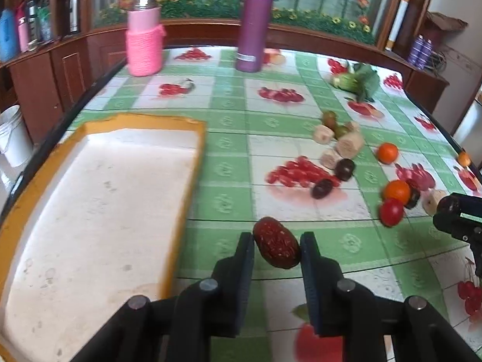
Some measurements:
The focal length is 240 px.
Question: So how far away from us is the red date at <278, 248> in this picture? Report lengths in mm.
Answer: Maybe 115mm.

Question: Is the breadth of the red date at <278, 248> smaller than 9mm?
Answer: nope

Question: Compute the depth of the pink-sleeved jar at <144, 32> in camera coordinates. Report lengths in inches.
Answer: Estimated at 14in.

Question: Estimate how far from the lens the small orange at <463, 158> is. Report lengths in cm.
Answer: Maybe 40cm.

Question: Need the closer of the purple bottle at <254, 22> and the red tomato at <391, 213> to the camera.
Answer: Looks like the red tomato.

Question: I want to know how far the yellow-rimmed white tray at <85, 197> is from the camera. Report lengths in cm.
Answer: Close to 20cm.

